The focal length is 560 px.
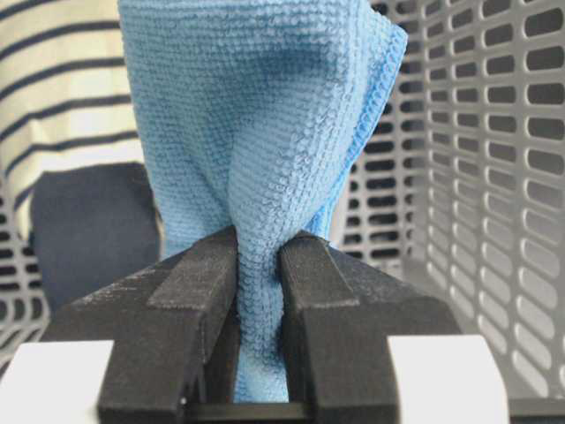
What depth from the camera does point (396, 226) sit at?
1.395 ft

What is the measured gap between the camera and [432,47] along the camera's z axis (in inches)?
14.03

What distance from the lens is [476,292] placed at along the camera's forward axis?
0.337m

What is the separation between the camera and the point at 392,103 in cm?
39.8

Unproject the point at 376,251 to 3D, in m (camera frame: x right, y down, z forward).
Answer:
(0.082, 0.034, 0.440)

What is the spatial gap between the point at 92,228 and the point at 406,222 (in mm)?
227

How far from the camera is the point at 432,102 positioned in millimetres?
371

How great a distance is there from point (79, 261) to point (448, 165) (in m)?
0.250

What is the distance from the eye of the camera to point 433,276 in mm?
407

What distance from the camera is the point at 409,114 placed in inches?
15.59

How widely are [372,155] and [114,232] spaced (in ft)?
0.613

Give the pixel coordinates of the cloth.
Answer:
[257, 116]

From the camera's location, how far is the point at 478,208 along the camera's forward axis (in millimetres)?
322

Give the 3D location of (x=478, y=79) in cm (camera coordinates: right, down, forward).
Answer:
(10.9, -6.9, 29.8)
